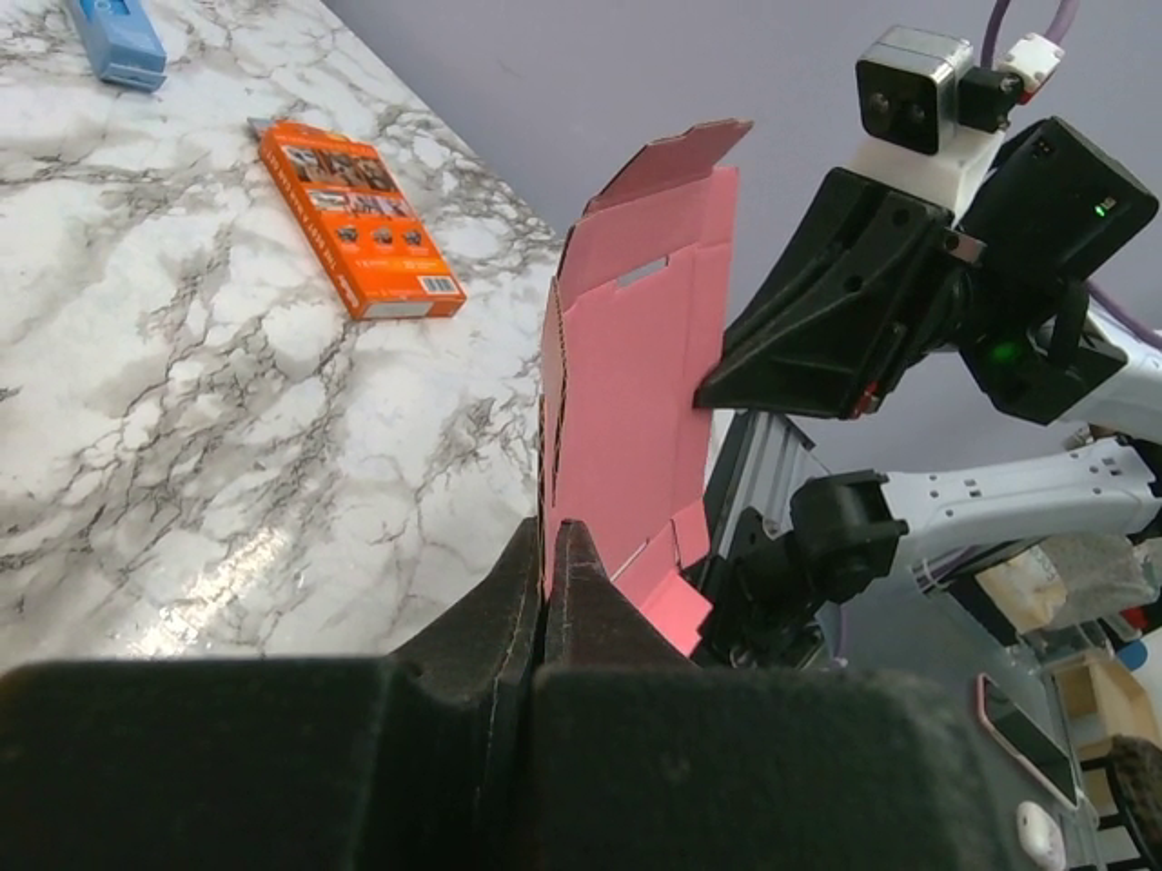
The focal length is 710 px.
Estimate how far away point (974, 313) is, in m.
0.36
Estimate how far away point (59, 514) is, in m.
0.33
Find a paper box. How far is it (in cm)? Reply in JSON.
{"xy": [636, 362], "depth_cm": 24.4}
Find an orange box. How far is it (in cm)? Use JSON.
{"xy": [356, 218], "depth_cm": 55.1}
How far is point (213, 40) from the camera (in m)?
0.60
